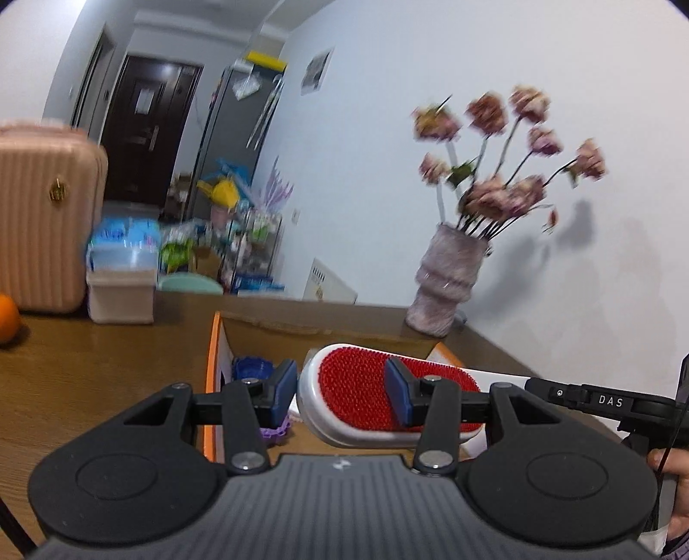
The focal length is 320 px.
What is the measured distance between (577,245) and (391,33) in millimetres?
1381

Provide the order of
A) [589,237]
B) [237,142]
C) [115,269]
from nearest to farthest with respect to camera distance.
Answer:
[115,269] → [589,237] → [237,142]

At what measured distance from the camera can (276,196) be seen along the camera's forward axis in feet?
7.223

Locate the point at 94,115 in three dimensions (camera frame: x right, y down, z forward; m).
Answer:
(-2.995, -2.057, 2.551)

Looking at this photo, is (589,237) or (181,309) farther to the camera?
(589,237)

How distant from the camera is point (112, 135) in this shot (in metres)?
3.098

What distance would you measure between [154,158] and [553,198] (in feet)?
14.869

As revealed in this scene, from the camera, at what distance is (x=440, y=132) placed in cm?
40.8

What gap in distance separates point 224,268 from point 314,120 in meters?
1.152

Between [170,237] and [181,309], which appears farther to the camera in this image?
[170,237]

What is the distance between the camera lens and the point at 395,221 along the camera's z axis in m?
1.166

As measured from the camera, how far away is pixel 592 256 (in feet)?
1.860

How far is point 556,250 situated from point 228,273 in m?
1.891

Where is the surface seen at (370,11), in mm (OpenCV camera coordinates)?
(163, -1664, 1407)

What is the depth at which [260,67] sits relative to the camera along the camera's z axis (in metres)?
2.422

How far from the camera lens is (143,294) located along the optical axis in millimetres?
372

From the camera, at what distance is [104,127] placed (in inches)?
117.72

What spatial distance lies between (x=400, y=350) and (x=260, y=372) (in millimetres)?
203

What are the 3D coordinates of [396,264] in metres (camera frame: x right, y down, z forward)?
(0.190, -0.080, 1.148)

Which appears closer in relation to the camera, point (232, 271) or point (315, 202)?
point (315, 202)

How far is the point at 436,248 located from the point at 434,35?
1.043 m

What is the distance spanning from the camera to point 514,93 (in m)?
0.450

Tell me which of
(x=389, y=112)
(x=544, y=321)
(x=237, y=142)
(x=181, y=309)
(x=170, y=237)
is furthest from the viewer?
(x=237, y=142)
